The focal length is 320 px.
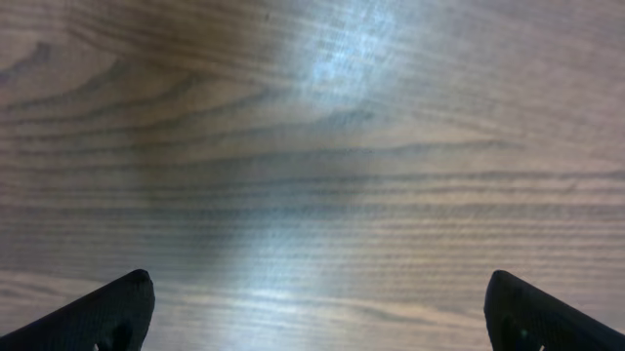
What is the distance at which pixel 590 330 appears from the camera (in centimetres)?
6.2

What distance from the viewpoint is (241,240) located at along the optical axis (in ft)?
0.586

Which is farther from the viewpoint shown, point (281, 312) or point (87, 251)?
point (281, 312)

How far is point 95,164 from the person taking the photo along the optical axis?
0.154 m

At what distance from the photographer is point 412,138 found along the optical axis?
16.8cm

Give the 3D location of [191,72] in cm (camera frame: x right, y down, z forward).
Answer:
(-5.5, -4.7, 14.4)

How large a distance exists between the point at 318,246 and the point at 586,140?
16.7 centimetres

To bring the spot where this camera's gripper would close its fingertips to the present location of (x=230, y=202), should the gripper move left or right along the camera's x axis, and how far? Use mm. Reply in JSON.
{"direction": "left", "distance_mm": 43}

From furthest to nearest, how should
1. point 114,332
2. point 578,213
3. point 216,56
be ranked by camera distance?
point 578,213 → point 216,56 → point 114,332

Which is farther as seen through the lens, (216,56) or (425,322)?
(425,322)

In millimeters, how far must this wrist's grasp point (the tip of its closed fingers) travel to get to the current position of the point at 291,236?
87

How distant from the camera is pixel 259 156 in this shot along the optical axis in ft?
0.532

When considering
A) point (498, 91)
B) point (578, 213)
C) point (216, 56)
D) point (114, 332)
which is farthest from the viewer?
point (578, 213)

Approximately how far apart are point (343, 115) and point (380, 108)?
0.019m

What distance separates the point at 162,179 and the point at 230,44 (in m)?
0.075

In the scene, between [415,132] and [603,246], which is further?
[603,246]

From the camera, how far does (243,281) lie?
189mm

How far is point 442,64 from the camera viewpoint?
0.156 meters

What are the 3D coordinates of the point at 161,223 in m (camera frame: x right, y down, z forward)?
(-0.082, 0.025, 0.169)

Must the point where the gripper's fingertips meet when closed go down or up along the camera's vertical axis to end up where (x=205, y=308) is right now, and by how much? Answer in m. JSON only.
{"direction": "down", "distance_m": 0.047}

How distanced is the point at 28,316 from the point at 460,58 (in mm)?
275

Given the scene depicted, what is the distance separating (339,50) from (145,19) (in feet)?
0.280

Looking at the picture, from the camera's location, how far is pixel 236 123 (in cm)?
15.5

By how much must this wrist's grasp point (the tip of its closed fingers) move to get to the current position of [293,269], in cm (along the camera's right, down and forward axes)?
(-1.1, 2.2, 9.5)

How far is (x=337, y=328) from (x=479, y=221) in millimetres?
114

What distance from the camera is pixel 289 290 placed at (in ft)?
0.641

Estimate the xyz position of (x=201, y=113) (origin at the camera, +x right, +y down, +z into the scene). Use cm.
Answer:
(-5.3, -3.0, 15.1)
